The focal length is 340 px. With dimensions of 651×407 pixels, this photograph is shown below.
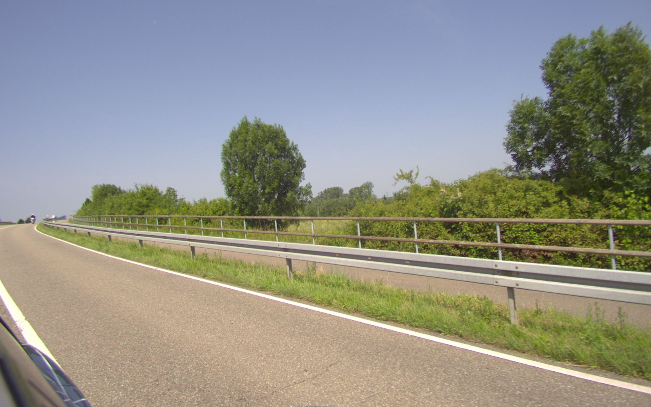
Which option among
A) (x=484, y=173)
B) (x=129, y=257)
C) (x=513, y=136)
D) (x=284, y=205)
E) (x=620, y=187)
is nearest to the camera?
(x=620, y=187)

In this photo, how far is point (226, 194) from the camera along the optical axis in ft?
59.5

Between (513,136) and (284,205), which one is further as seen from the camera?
(284,205)

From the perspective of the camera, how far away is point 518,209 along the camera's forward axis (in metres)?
8.21

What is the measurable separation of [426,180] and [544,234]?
3.80m

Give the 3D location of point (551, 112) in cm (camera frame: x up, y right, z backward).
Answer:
(210, 555, -812)

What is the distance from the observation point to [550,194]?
8.14 metres

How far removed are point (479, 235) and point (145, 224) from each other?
77.9 ft

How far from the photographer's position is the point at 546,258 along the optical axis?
792 cm

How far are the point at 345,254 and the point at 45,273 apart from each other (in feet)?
28.3

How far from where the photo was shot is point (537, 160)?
28.4ft

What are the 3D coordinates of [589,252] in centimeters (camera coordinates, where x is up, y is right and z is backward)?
(-97, 533, -670)

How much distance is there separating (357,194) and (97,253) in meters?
10.8

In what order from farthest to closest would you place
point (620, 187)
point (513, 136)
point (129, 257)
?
1. point (129, 257)
2. point (513, 136)
3. point (620, 187)

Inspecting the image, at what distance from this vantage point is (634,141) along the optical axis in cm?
699

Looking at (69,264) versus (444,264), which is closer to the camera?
(444,264)

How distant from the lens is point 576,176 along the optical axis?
27.2ft

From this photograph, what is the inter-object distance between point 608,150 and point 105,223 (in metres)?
38.8

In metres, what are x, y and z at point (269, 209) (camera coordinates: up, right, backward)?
(-0.35, -2.59, -17.25)

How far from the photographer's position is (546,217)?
7.90 meters

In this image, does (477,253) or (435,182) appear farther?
(435,182)

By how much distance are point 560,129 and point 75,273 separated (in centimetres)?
1311

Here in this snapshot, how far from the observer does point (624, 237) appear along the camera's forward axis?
7634mm
